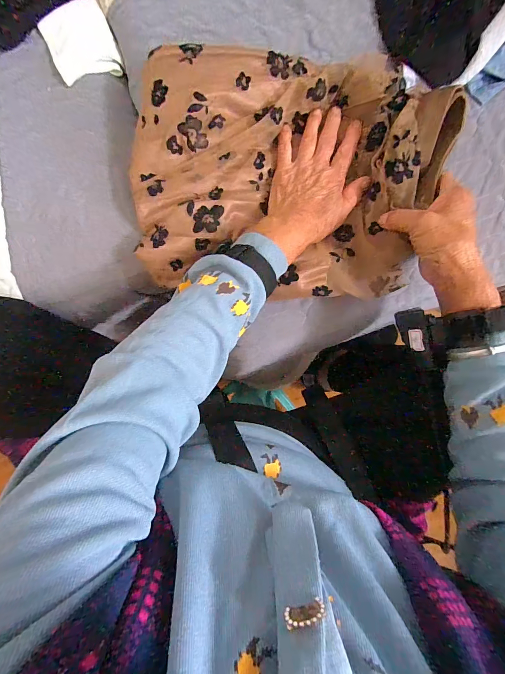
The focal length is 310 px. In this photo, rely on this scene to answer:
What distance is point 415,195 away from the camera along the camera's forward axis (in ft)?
1.114

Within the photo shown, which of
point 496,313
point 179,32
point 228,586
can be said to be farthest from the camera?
point 179,32

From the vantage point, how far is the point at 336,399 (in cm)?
44.0

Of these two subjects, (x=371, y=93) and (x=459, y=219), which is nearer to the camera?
(x=459, y=219)

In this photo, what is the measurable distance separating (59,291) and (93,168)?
6.91 inches

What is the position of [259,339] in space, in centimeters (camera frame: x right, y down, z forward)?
(0.9, 0.4, 41.1)

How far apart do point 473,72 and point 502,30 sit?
40 millimetres

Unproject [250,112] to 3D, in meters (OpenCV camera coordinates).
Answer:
(-0.002, -0.254, 0.354)

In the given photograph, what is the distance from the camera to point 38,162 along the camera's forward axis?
16.22 inches

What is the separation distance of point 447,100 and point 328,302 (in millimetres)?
240

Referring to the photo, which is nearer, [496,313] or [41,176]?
[496,313]

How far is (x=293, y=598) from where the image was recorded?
0.158 m

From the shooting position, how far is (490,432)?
287 mm

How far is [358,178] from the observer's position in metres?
0.372

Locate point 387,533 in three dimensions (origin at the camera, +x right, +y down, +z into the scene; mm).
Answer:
(105, 153, 243)

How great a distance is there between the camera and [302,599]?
0.512 feet

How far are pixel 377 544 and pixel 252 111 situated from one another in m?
0.436

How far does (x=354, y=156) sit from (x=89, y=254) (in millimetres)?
367

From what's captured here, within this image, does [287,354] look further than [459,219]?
Yes

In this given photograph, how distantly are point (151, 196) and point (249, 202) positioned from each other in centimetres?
12.1

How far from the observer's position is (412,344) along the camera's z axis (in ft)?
1.136

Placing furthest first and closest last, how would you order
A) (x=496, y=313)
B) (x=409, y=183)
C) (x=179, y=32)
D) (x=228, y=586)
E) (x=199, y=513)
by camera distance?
(x=179, y=32), (x=409, y=183), (x=496, y=313), (x=199, y=513), (x=228, y=586)

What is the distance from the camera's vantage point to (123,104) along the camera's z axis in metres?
0.426
